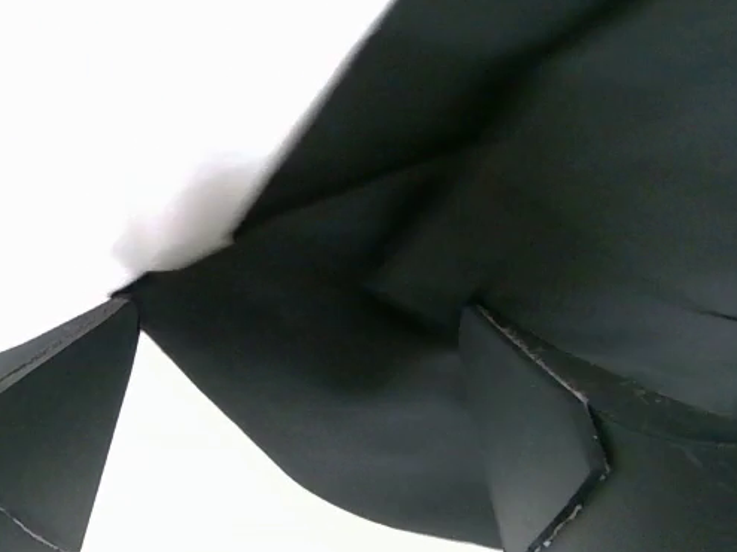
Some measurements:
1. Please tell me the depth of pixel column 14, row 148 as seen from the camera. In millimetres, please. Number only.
116
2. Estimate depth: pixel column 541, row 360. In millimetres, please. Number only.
105
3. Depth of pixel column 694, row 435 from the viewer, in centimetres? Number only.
7.0
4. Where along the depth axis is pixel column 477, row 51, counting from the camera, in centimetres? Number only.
11.2
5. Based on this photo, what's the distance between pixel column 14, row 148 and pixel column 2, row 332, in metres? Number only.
0.067
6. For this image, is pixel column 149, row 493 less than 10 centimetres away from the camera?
nope
